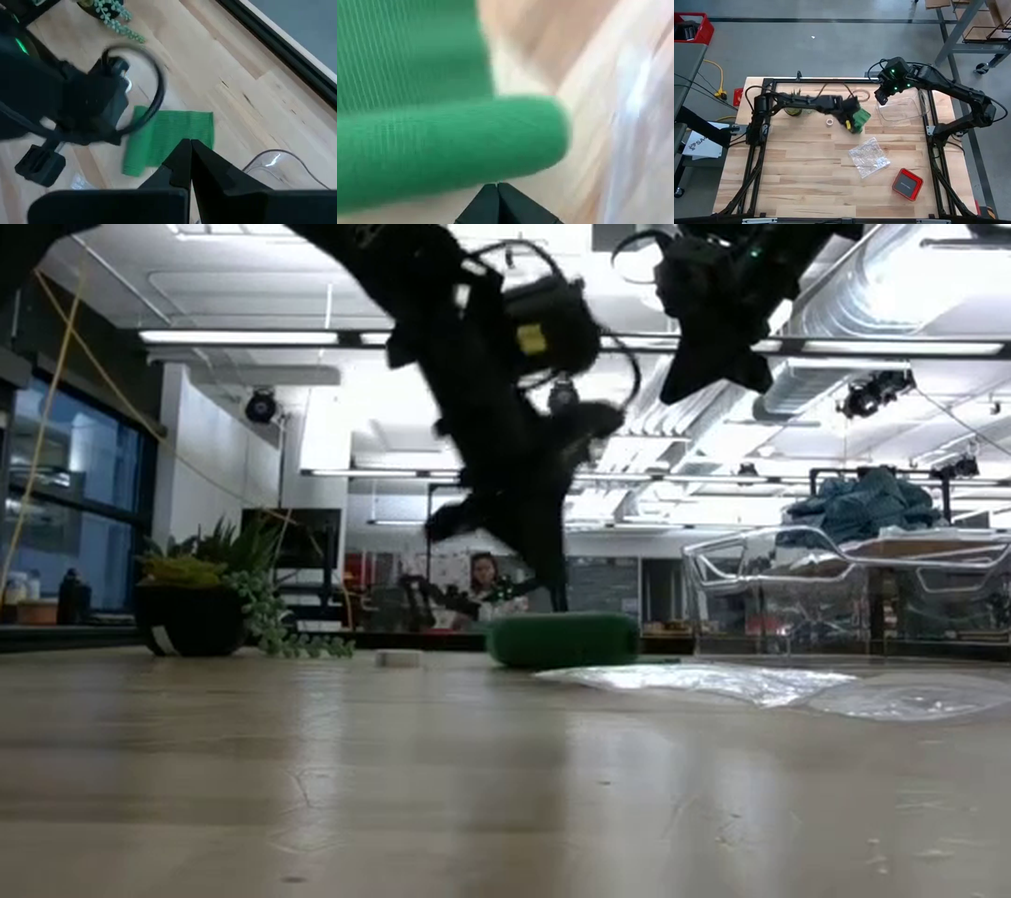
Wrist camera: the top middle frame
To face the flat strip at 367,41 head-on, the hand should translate 5.8 centimetres left and 5.4 centimetres up.
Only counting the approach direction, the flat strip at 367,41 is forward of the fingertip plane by 4.9 centimetres.
